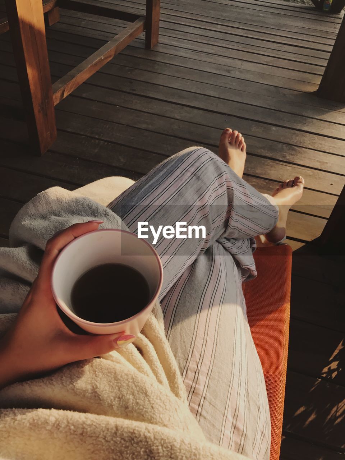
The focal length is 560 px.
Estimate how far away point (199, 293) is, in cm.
60.8
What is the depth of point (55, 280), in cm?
43.7
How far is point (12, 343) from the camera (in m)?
0.462
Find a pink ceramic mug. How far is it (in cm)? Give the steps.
Position in the image: (101, 255)
Edges: (51, 274), (162, 272)
Apparent size = √((162 − 51)² + (274 − 272)²) = 111 px
Actual size ≈ 9.0 cm
Depth = focal length × actual size / apparent size = 560 × 9.0 / 111 = 45.4 cm
